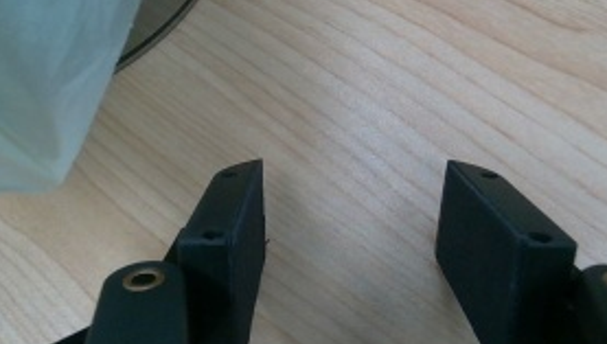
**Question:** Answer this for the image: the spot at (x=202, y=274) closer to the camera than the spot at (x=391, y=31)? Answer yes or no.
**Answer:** Yes.

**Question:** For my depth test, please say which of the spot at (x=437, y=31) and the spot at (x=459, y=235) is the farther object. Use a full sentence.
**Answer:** Between the spot at (x=437, y=31) and the spot at (x=459, y=235), the one lying at greater depth is the spot at (x=437, y=31).

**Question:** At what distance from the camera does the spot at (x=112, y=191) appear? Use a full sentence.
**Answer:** The camera sees the spot at (x=112, y=191) at a depth of 0.124m.

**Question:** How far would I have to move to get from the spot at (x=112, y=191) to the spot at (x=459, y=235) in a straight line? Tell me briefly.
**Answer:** Straight-line distance, the spot at (x=112, y=191) to the spot at (x=459, y=235): 0.087m.

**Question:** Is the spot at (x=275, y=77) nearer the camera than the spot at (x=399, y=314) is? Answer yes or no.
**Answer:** No.

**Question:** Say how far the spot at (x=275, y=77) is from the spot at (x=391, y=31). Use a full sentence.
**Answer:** The spot at (x=275, y=77) and the spot at (x=391, y=31) are 0.037m apart.

